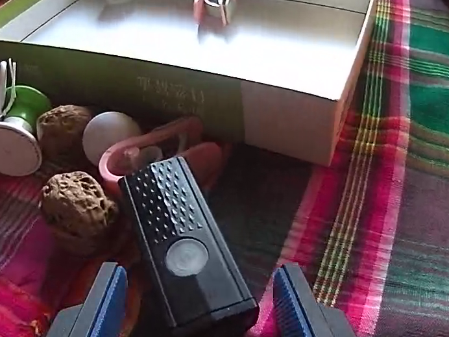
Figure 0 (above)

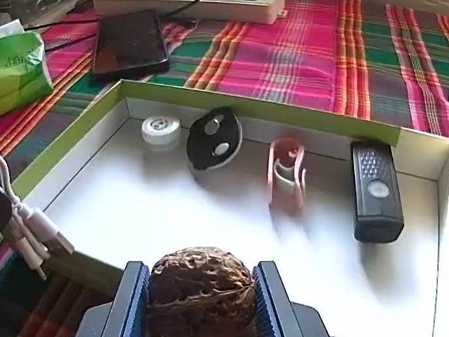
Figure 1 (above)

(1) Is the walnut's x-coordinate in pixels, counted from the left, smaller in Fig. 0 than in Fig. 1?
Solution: yes
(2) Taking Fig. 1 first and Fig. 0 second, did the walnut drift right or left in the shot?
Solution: left
